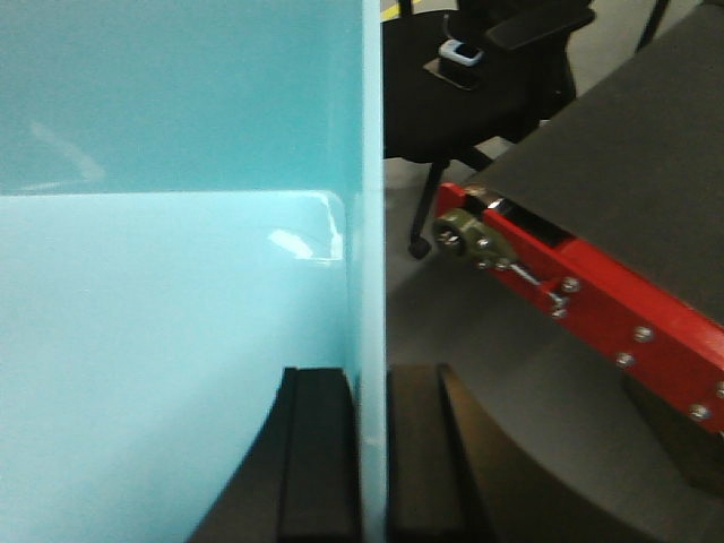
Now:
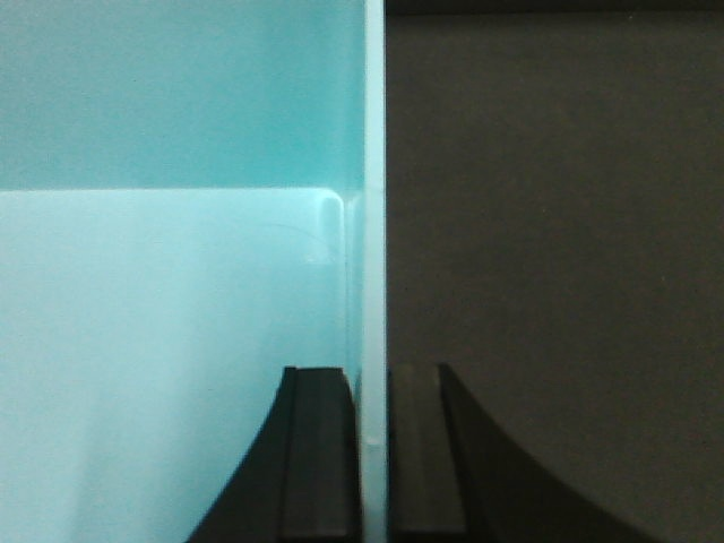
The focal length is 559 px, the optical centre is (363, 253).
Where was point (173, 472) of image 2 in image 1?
[146, 474]
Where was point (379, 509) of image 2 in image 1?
moved
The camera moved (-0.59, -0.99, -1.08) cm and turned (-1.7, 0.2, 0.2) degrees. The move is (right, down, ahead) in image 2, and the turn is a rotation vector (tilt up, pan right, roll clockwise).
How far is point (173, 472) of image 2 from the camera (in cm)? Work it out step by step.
Match in image 1: (146, 474)
Lens distortion: small
Without the rotation = (146, 474) rotated by (1.7, -0.2, -0.2) degrees = (147, 456)
Parallax in x = 147 − 173 = -26 px
Pixels from centre = 147 − 363 = -216 px
Depth = (focal length × move right − pixels from centre × move ahead) / parallax = (559 × (-0.59) − (-216) × (-1.08)) / (-26) = (-329.81 − 233.28) / (-26) = -563.09 / (-26) = 21.7 cm
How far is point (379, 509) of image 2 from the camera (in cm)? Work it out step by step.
Match in image 1: it moved, so can't triangulate
Depth ≈ 8.9 cm
